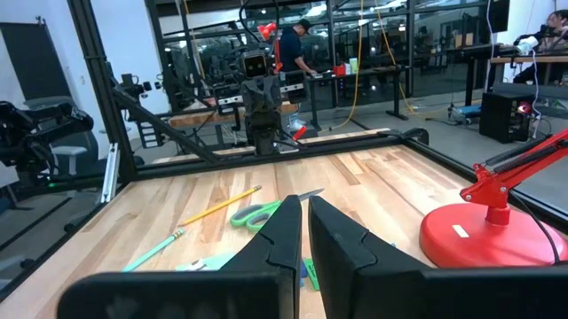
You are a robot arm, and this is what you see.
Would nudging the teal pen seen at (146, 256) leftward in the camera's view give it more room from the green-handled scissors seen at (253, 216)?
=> yes
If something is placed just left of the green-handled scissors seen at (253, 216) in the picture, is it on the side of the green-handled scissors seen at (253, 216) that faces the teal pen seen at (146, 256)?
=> yes
